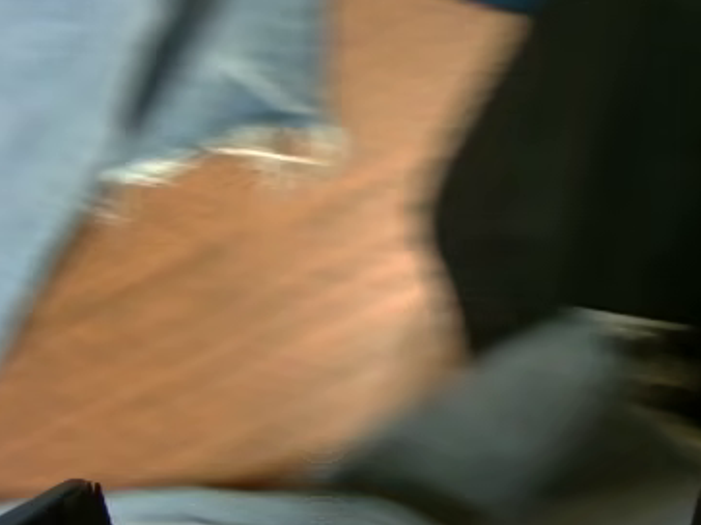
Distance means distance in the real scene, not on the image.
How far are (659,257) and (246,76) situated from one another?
14.7cm

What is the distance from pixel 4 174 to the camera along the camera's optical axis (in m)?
0.253

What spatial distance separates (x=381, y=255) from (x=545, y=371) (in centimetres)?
6.3

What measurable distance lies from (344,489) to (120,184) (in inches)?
5.33

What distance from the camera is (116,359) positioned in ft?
0.773

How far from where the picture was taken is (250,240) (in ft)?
0.719

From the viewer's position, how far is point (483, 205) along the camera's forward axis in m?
0.191

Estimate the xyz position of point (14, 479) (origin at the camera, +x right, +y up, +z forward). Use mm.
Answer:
(-131, -85, 250)

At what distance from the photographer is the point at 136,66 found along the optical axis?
9.24 inches

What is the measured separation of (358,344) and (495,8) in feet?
0.376

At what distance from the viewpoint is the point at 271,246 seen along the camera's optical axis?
0.711ft

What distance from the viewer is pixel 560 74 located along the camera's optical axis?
185mm

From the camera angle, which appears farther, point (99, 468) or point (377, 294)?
point (99, 468)

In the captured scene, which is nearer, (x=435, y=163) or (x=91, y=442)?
(x=435, y=163)

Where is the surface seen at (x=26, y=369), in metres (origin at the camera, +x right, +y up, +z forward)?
(-0.124, -0.041, 0.249)

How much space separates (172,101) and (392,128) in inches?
3.23

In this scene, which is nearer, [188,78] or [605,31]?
[605,31]

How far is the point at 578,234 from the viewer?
181 mm

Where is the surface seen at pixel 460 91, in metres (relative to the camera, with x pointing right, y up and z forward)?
(0.035, 0.054, 0.197)

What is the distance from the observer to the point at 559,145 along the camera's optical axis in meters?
0.184

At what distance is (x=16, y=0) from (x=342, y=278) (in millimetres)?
169
